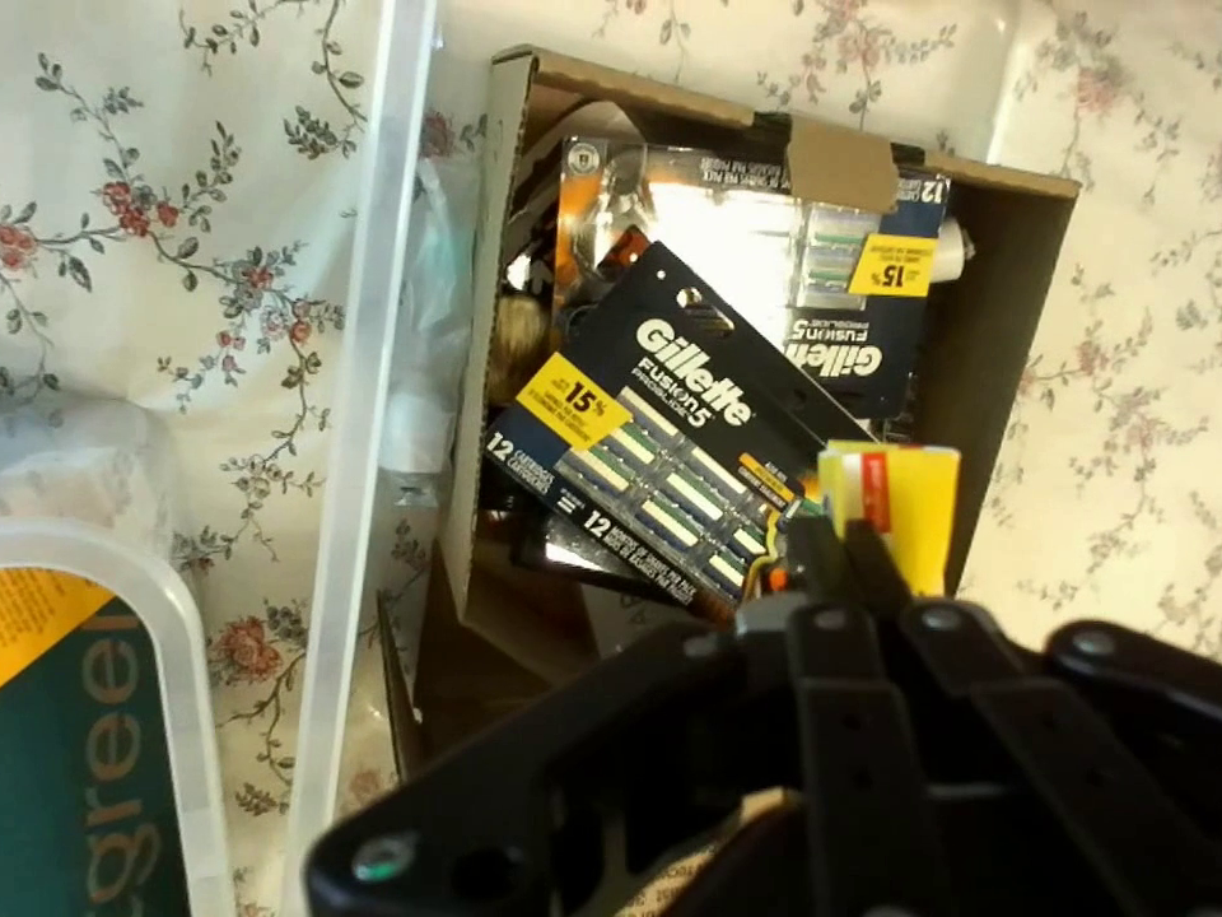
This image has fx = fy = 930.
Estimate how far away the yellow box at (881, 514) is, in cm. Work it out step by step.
True size: about 2.2 cm
Opposite edges: (829, 509), (952, 523)
Apparent size = sqrt((952 - 829)^2 + (523 - 509)^2) = 124 px
Distance from the camera = focal length * true size / apparent size = 930 * 2.2 / 124 = 16.5 cm
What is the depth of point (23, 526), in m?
0.22
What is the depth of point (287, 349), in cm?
45.2
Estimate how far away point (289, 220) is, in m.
0.44
